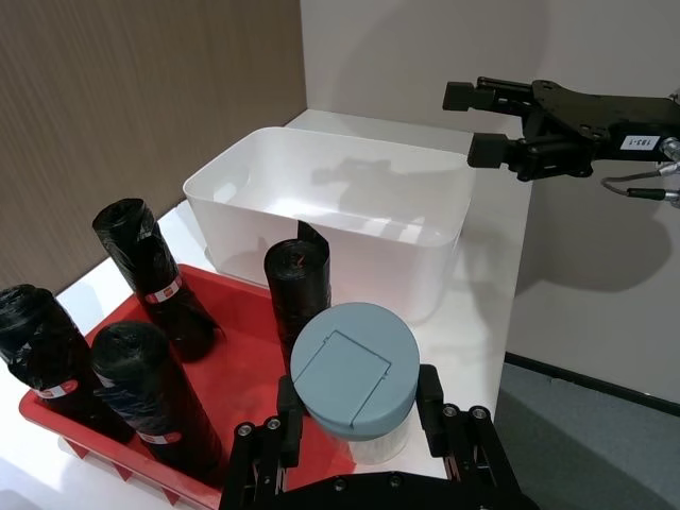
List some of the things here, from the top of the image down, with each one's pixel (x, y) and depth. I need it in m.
1. white plastic bin: [391, 217], 0.589 m
2. black plastic bag roll: [126, 228], 0.316 m
3. black plastic bag roll: [296, 271], 0.269 m
4. black plastic bag roll: [40, 345], 0.259 m
5. black plastic bag roll: [137, 369], 0.217 m
6. red plastic tray: [236, 384], 0.388 m

